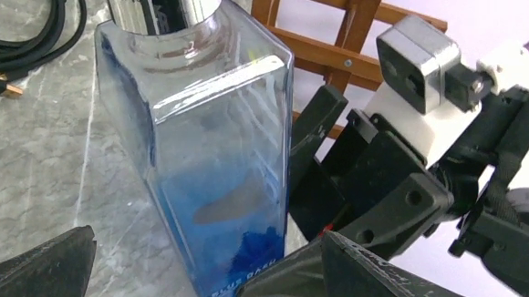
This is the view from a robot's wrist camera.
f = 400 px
Which way, up or down in the image, would the bottle have to slide to end up at the cap near (162,2)? Up.
Is the cap near (162,2) right or left of the gripper's fingertips from this viewpoint? Left.
